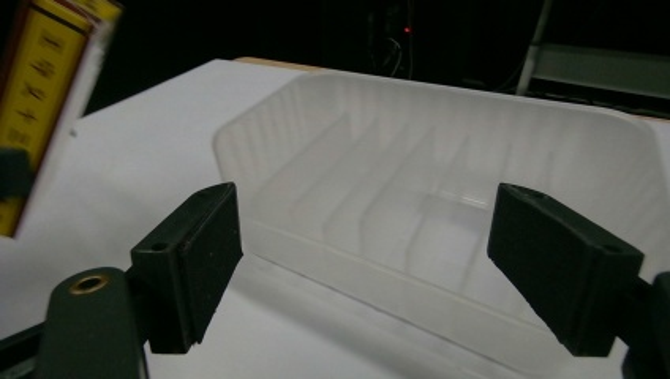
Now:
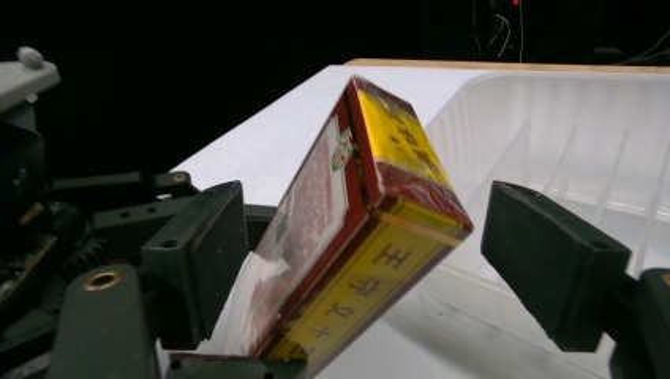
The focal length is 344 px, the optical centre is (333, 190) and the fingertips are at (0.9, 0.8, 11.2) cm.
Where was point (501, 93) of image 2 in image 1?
[327, 89]
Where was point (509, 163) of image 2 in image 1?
[326, 145]
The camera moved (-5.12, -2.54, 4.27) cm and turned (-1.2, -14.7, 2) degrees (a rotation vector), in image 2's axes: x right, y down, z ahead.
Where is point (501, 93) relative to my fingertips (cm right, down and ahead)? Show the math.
In image 1: (327, 89)
Lens distortion: small
Without the rotation = (327, 89) rotated by (1.2, 14.7, -2) degrees = (413, 77)
Parallax in x = 413 − 501 = -88 px
Pixels from centre = 413 − 333 = 80 px
Depth = (focal length × move right − pixels from centre × move ahead) / parallax = (344 × (-5.12) − 80 × 4.27) / (-88) = (-1761.28 − 341.6) / (-88) = -2102.88 / (-88) = 23.9 cm
Right of the camera = (x − centre x) × depth / focal length = (501 − 333) × 23.9 / 344 = 11.7 cm
Down from the camera = (y − centre y) × depth / focal length = (93 − 190) × 23.9 / 344 = -6.7 cm
From the fingertips = (right, down, depth) − fingertips = (11.7, -6.7, 23.9) − (0.9, 0.8, 11.2) = (10.8, -7.5, 12.7) cm
Would closing now pinch that exact spot? no
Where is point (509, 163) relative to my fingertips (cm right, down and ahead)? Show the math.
In image 1: (326, 145)
Lens distortion: small
Without the rotation = (326, 145) rotated by (1.2, 14.7, -2) degrees = (414, 135)
Parallax in x = 414 − 509 = -95 px
Pixels from centre = 414 − 333 = 81 px
Depth = (focal length × move right − pixels from centre × move ahead) / parallax = (344 × (-5.12) − 81 × 4.27) / (-95) = (-1761.28 − 345.87) / (-95) = -2107.15 / (-95) = 22.2 cm
Right of the camera = (x − centre x) × depth / focal length = (509 − 333) × 22.2 / 344 = 11.4 cm
Down from the camera = (y − centre y) × depth / focal length = (163 − 190) × 22.2 / 344 = -1.7 cm
From the fingertips = (right, down, depth) − fingertips = (11.4, -1.7, 22.2) − (0.9, 0.8, 11.2) = (10.5, -2.5, 11.0) cm
Would closing now pinch that exact spot? no
